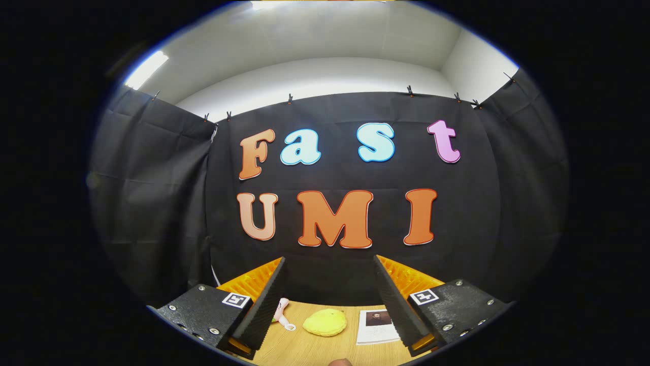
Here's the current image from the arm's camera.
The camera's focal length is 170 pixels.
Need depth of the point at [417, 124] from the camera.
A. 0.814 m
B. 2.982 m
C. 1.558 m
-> A
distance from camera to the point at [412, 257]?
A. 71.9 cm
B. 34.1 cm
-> A
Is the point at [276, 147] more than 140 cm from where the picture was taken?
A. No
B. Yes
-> A
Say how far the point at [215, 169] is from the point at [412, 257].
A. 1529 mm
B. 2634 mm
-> A
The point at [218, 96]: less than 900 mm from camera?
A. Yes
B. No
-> B
